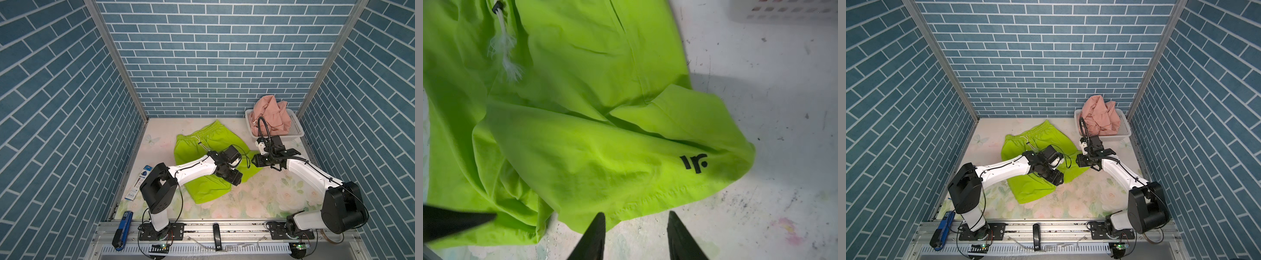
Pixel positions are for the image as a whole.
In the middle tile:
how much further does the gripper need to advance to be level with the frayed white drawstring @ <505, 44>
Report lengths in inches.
8.0 inches
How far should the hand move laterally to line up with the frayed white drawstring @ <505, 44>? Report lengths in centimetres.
left: 19.7 centimetres
